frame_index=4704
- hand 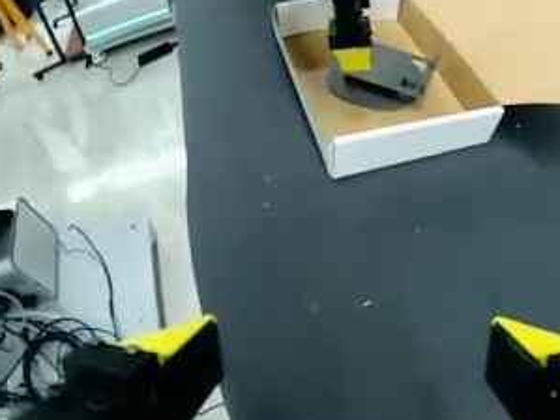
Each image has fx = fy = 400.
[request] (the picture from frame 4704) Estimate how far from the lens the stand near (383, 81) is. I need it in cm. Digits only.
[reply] 31.5
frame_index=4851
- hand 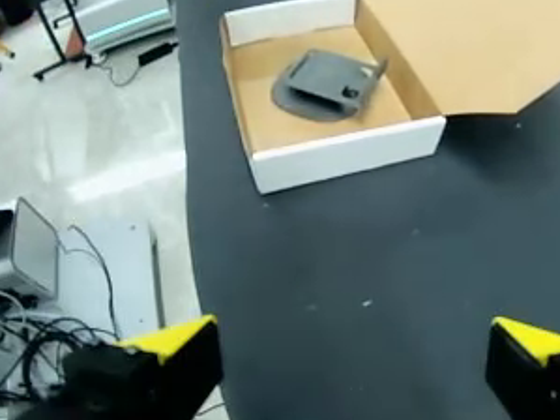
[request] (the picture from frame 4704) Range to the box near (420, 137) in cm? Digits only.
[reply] 27.2
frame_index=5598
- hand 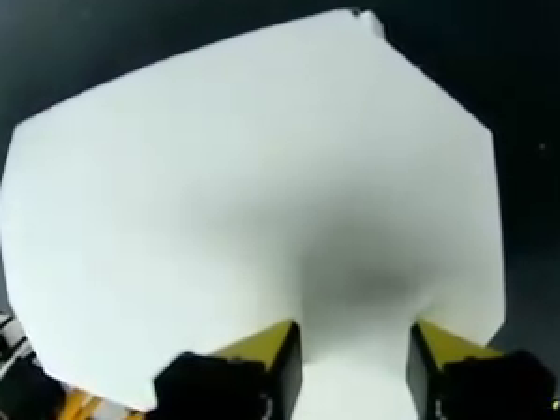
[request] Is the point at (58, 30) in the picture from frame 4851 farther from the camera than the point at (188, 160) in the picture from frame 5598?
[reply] yes
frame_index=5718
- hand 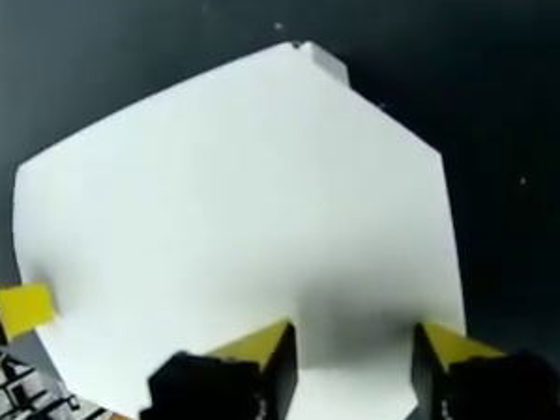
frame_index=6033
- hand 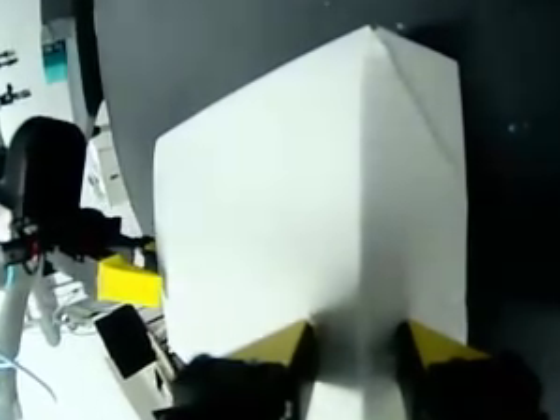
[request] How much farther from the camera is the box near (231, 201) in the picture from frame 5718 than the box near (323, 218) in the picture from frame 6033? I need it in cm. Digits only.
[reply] 2.2
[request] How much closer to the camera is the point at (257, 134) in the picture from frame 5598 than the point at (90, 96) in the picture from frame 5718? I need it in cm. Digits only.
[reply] 9.7
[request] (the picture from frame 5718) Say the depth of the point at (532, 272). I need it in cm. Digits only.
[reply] 12.6
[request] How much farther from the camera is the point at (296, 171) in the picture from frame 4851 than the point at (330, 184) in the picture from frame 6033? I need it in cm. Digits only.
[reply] 17.3
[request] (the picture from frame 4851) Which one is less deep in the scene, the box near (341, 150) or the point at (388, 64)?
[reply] box near (341, 150)
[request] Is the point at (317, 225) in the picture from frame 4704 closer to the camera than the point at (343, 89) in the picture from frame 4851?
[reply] yes
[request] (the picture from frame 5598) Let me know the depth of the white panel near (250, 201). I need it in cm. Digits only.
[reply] 12.9
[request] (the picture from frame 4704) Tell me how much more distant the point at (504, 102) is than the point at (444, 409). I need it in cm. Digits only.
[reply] 6.3
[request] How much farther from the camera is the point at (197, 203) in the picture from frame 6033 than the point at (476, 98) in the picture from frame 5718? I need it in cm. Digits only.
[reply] 5.8
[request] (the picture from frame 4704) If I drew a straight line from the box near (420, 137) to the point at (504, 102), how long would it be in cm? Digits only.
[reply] 7.9
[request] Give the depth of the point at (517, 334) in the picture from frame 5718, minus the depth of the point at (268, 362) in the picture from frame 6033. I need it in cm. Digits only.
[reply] 4.6
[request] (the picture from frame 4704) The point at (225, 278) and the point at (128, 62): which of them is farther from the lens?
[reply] point at (128, 62)
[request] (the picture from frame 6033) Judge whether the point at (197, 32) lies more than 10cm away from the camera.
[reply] yes
